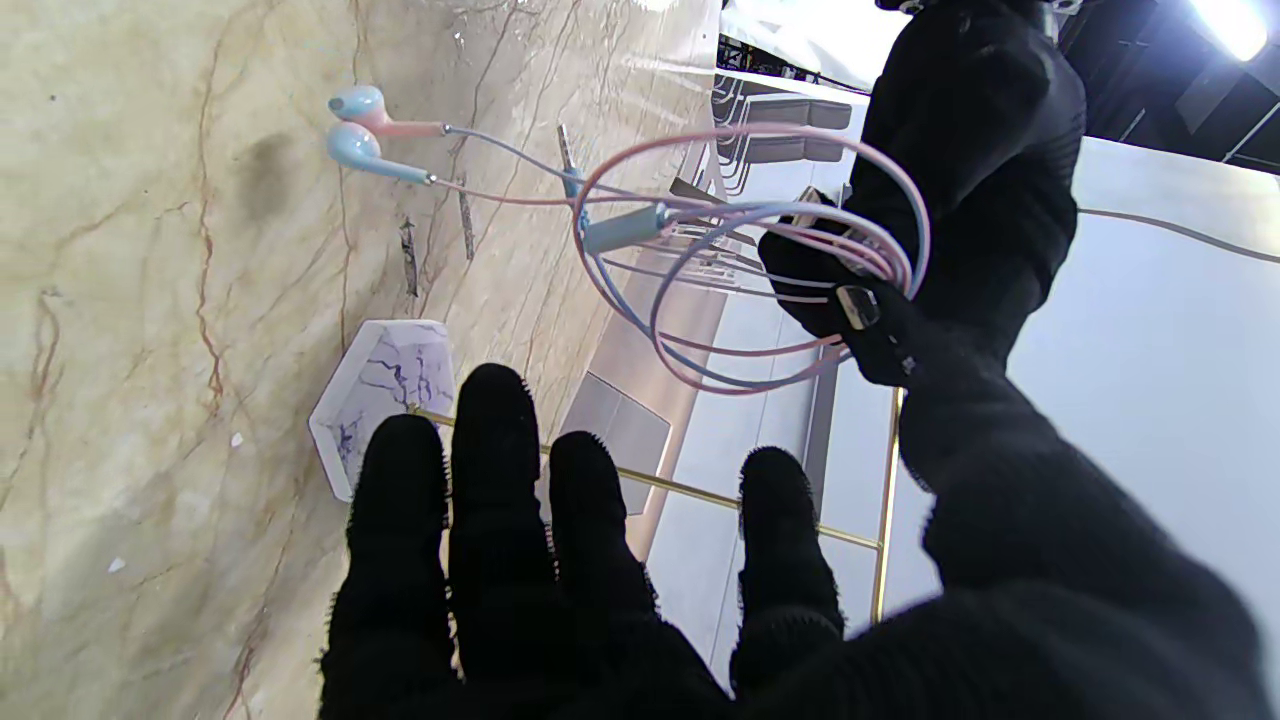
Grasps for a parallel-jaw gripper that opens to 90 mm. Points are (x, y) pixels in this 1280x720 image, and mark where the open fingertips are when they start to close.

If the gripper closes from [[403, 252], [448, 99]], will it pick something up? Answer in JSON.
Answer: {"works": false, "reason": "off_balance"}

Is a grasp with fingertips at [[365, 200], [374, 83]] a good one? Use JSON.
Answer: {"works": true}

